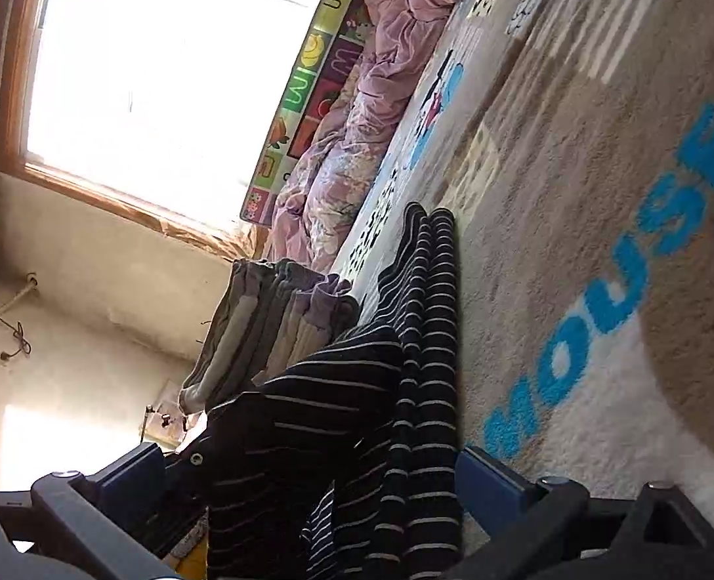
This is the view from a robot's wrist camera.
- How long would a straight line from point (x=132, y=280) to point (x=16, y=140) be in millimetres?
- They're about 1008mm apart.
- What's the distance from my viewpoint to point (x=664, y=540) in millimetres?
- Depth: 72mm.
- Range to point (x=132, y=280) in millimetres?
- The depth is 2348mm.
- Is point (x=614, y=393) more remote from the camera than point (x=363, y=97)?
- Nope
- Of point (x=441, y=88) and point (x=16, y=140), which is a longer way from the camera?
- That's point (x=16, y=140).
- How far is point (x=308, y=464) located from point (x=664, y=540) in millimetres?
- Around 157mm.
